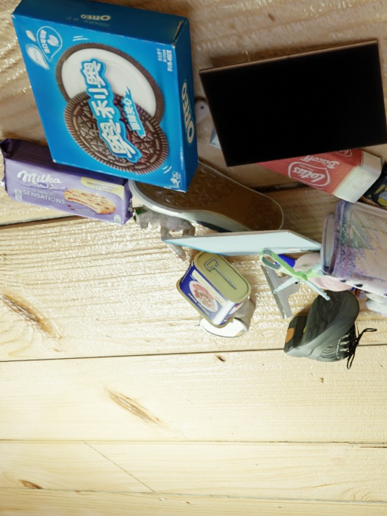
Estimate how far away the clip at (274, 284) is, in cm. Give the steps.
Opposite edges: (262, 265), (284, 319)
True size ≈ 10.0 cm
Apparent size = √((284 − 262)² + (319 − 265)²) = 58 px
Focal length ≈ 700 px
Depth = focal length × true size ÷ apparent size = 700 × 10.0 ÷ 58 = 120.7 cm
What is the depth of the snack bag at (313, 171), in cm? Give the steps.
Opposite edges: (256, 163), (355, 202)
True size ≈ 14.1 cm
Apparent size = √((355 − 256)² + (202 − 163)²) = 106 px
Depth = focal length × true size ÷ apparent size = 700 × 14.1 ÷ 106 = 93.1 cm
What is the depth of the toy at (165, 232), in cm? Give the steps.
Opposite edges: (134, 212), (186, 254)
True size ≈ 10.1 cm
Apparent size = √((186 − 134)² + (254 − 212)²) = 67 px
Depth = focal length × true size ÷ apparent size = 700 × 10.1 ÷ 67 = 105.5 cm
